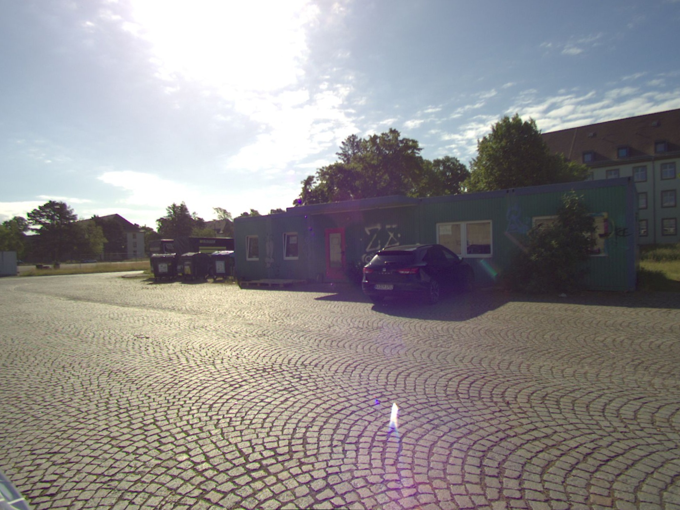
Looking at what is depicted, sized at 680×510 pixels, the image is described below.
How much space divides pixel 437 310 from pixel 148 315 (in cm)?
713

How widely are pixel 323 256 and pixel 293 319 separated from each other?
327 inches

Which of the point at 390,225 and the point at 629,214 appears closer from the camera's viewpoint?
the point at 629,214

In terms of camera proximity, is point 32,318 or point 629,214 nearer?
point 32,318

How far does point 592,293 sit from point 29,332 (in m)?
13.2

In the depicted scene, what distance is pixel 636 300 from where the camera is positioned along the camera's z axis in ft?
33.2

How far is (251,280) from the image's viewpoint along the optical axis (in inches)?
780

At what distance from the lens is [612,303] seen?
9.75m

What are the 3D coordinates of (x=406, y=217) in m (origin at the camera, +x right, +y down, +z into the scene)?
(2.32, -1.28, 15.19)

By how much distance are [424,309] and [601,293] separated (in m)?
5.24

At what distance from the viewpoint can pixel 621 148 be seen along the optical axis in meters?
59.8

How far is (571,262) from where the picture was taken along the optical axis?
11117 millimetres

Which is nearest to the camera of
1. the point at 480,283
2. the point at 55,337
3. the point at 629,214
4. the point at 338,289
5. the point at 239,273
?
the point at 55,337

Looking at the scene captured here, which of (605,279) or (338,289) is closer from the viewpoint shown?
(605,279)

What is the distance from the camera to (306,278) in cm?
1796

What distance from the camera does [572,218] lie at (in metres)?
12.2

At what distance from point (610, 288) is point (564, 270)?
175cm

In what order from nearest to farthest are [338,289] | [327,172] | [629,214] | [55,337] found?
[55,337], [629,214], [338,289], [327,172]

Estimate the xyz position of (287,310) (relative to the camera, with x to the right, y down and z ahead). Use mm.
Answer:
(-1327, 1362, 10659)

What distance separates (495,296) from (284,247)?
32.4 feet

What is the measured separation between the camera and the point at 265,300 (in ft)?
41.8

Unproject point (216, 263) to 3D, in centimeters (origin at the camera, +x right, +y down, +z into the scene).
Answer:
(-633, 41, 2140)

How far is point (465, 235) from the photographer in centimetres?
1409
